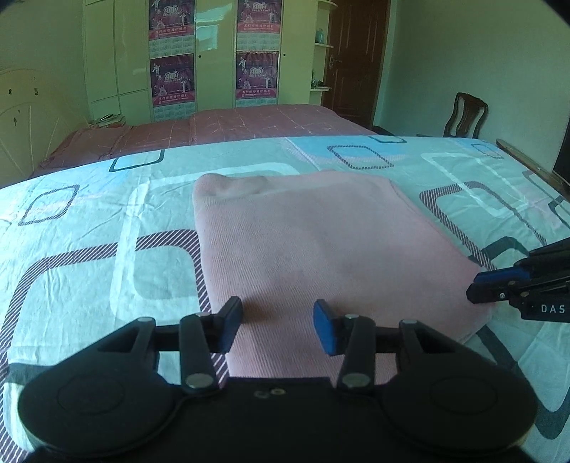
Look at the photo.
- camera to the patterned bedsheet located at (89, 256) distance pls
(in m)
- ~0.24 m
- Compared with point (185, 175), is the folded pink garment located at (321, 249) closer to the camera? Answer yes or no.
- Yes
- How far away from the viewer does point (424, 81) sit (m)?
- ~2.23 m
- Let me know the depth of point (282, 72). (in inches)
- ~81 in
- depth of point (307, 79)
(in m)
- ~2.19 m
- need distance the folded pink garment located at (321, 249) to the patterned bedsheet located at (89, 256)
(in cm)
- ~24 cm
